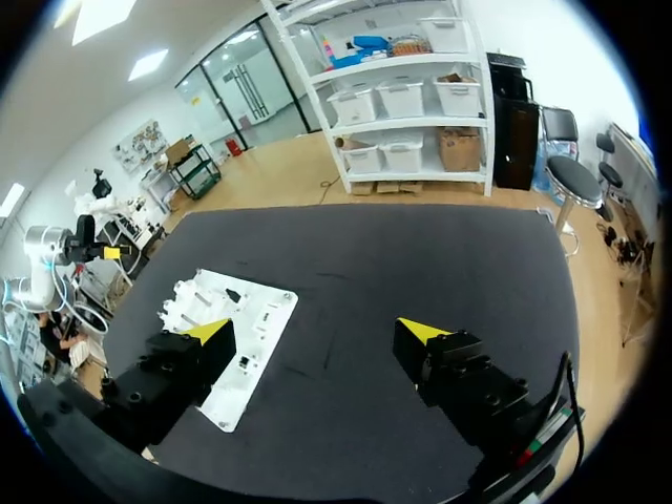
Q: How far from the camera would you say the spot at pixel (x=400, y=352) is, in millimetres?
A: 108 mm
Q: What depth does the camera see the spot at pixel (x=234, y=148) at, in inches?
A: 135.6 in
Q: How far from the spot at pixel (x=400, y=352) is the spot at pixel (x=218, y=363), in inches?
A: 3.8 in
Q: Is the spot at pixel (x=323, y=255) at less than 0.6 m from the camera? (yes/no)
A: yes
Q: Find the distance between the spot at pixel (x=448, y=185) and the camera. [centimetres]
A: 137.5 cm
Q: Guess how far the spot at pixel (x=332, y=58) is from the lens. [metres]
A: 1.048 m
